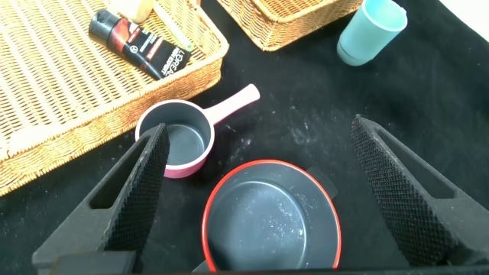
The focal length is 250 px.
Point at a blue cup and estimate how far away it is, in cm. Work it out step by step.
Position in the image: (384, 11)
Endpoints: (354, 15), (384, 46)
Size in pixels = sqrt((384 - 354)**2 + (46 - 15)**2) = 43 px
Actual size ~ 7.4 cm
Depth = focal length * actual size / size in pixels = 250 * 7.4 / 43 = 43.0 cm
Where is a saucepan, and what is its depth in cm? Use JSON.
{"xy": [191, 121], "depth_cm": 32.8}
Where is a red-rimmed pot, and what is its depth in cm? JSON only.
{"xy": [270, 222], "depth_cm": 31.4}
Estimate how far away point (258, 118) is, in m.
0.38
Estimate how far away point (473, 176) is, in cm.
41.3
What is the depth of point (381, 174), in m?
0.10
